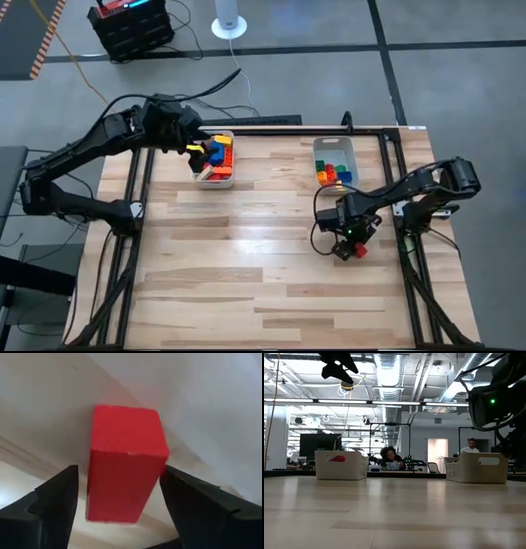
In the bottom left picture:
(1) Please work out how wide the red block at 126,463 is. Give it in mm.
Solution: Approximately 32 millimeters
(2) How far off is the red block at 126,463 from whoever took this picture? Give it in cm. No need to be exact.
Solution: Approximately 8 centimeters
